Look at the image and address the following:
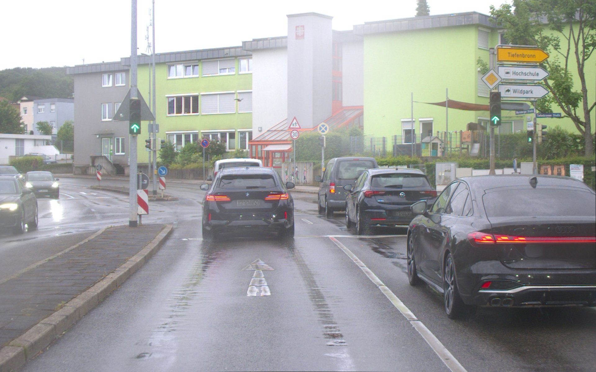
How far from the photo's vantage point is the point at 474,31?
70854 mm

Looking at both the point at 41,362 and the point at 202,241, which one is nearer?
the point at 41,362

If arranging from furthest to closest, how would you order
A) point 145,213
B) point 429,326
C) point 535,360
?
point 145,213 > point 429,326 > point 535,360

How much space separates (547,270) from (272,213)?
38.4 ft

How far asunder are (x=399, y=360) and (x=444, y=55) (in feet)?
214

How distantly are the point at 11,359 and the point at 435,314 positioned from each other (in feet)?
15.4

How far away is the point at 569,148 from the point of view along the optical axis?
201 ft

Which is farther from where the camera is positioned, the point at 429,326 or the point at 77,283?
the point at 77,283

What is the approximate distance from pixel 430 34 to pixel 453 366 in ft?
218

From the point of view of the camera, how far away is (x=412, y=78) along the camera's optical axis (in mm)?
73668

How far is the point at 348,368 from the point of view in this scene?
26.7 feet

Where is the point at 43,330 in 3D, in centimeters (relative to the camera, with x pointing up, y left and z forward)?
(-124, 211, 889)

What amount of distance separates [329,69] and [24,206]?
5195cm

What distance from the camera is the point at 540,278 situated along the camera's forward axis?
31.2ft

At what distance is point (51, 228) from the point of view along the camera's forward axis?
26542 millimetres

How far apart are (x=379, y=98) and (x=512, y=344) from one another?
66369 millimetres

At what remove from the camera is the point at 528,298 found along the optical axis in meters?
9.44

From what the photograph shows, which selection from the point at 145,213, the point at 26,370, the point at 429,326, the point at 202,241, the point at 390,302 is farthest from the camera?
the point at 145,213

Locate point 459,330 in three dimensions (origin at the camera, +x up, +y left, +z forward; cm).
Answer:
(-136, -151, 979)

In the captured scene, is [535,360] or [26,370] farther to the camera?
[535,360]

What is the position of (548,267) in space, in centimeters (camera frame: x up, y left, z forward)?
(-75, -225, 946)

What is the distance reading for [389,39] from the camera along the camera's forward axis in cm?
7471

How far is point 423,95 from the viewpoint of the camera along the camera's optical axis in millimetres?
73090
